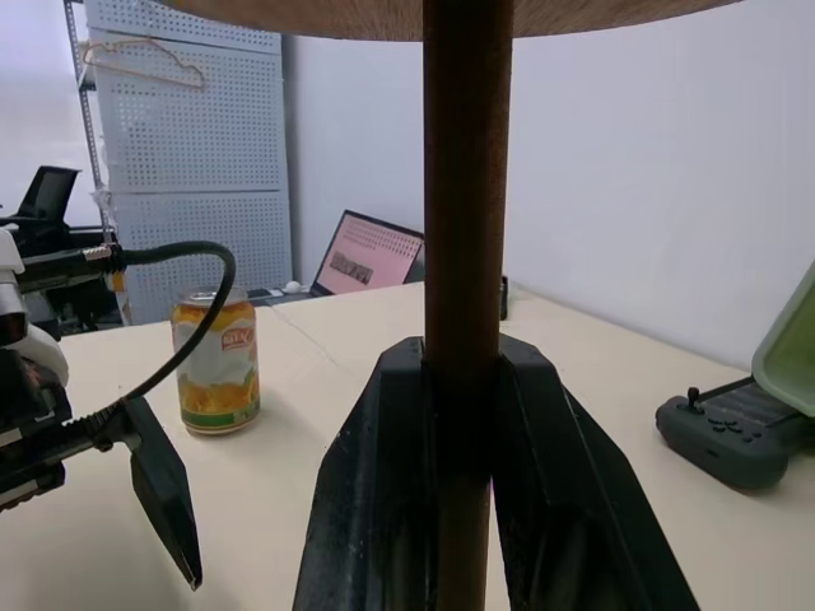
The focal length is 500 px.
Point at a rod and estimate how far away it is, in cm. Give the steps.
Position in the image: (467, 32)
Edge pixels: (425, 305), (498, 305)
Size in pixels = 498 - 425 = 73 px
Actual size ≈ 1.1 cm
Distance = focal length × actual size / size in pixels = 500 × 1.1 / 73 = 7.5 cm
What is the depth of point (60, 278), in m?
0.181
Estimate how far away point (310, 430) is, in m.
0.427
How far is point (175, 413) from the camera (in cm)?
44.6
